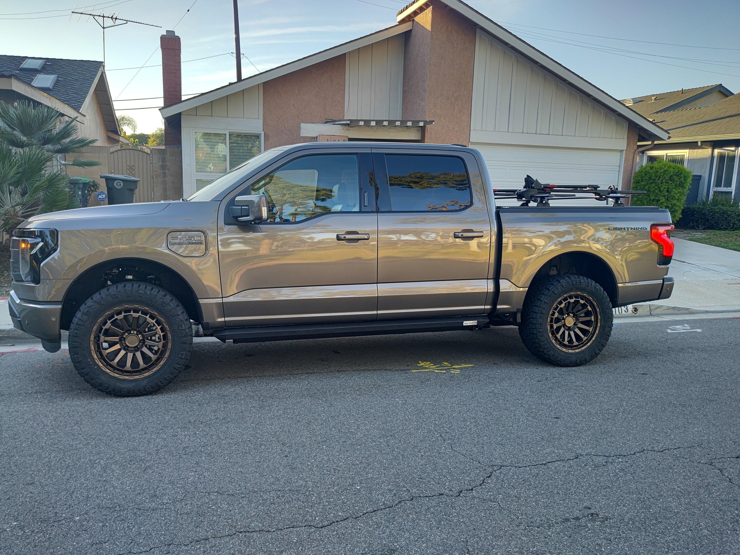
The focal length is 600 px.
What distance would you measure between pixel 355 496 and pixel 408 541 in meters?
0.50

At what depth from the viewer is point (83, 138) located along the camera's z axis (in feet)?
38.3

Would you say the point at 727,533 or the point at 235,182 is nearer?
the point at 727,533

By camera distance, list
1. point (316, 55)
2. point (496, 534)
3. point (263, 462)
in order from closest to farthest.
1. point (496, 534)
2. point (263, 462)
3. point (316, 55)

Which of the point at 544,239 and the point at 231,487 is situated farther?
the point at 544,239

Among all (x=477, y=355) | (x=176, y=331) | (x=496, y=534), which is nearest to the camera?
(x=496, y=534)

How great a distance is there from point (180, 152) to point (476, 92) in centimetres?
716

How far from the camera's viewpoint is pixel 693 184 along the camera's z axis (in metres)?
22.4

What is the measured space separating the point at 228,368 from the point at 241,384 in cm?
57

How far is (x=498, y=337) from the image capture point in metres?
7.24

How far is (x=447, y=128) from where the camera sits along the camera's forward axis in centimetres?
1416

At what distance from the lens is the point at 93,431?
411 centimetres

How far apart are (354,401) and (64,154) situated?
13639 millimetres

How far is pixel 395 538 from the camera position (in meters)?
2.88

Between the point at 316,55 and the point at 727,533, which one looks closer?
the point at 727,533

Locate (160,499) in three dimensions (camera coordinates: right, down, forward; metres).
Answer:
(-1.13, 1.19, 3.22)

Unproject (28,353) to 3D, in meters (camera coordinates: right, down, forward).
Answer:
(-3.48, 0.78, 6.09)

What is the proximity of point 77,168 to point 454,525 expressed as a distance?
16494 millimetres

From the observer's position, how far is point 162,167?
14117mm

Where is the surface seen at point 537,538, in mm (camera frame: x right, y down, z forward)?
(816, 1268, 2904)

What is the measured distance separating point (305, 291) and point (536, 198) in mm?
2636

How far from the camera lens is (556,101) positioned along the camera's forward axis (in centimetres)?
1493

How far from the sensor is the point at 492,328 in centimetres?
770
